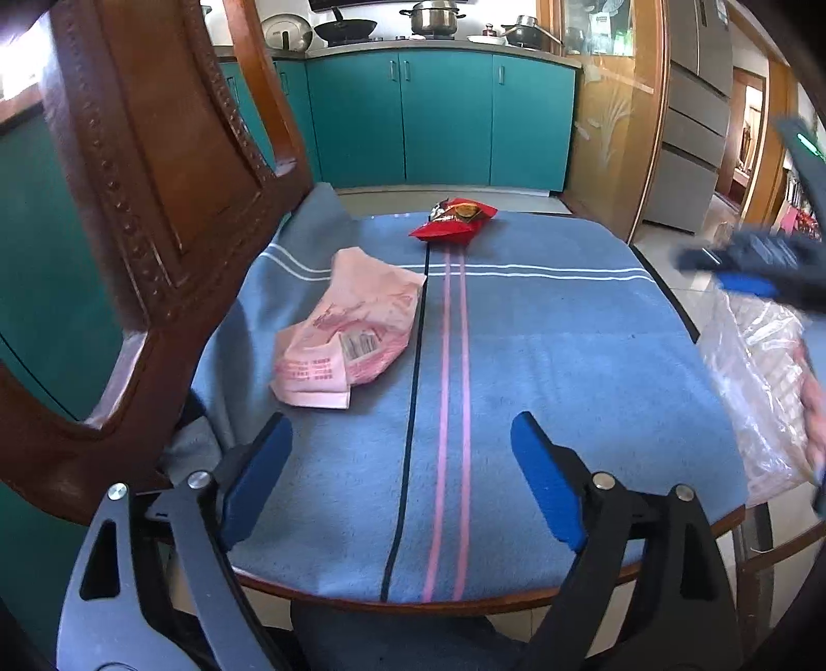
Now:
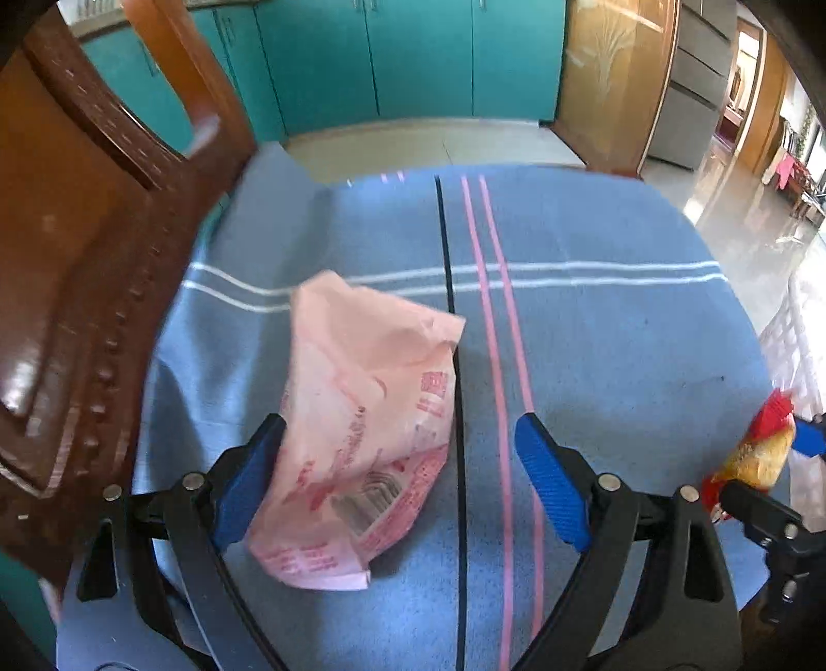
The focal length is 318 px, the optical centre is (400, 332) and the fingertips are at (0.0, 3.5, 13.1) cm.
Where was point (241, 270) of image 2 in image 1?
[297, 255]
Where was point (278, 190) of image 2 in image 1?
[326, 213]
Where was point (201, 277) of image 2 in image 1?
[273, 251]
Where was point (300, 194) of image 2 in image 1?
[340, 216]
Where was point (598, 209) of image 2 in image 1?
[541, 236]
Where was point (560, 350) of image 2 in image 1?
[490, 306]
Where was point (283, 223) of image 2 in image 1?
[326, 234]
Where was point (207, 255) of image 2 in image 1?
[278, 240]
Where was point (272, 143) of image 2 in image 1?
[325, 184]
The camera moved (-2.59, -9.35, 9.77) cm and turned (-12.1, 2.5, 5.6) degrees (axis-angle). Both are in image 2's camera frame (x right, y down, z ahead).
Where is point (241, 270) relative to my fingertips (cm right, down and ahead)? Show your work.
In image 1: (297, 255)
Lens distortion: noticeable, but triangulation still works here
With the camera's turn undone = (297, 255) rotated by (12.1, -2.5, -5.6) degrees = (262, 190)
Shift in y = 190 − 270 = -80 px
Pixels from centre = 190 − 332 = -142 px
Depth = (focal length × move down − pixels from centre × move ahead) / shift = (318 × (-9.35) − (-142) × 9.77) / (-80) = (-2973.3 − (-1387.34)) / (-80) = -1585.96 / (-80) = 19.8 cm
Right of the camera ≈ -11.0 cm
Down from the camera ≈ -4.3 cm
From the fingertips = (right, down, depth) − fingertips = (-11.0, -4.3, 19.8) − (0.0, 3.5, 13.1) = (-11.0, -7.8, 6.7) cm
Is that point where the fingertips would close? no
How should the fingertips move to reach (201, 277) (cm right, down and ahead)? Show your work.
In image 1: (273, 251)
Lens distortion: noticeable, but triangulation still works here
With the camera's turn undone = (273, 251) rotated by (12.1, -2.5, -5.6) degrees = (234, 187)
Shift in y = 187 − 277 = -90 px
Pixels from centre = 187 − 332 = -145 px
Depth = (focal length × move down − pixels from centre × move ahead) / shift = (318 × (-9.35) − (-145) × 9.77) / (-90) = (-2973.3 − (-1416.65)) / (-90) = -1556.65 / (-90) = 17.3 cm
Right of the camera ≈ -12.8 cm
Down from the camera ≈ -3.5 cm
From the fingertips = (right, down, depth) − fingertips = (-12.8, -3.5, 17.3) − (0.0, 3.5, 13.1) = (-12.8, -7.0, 4.2) cm
Is that point where the fingertips would close? no
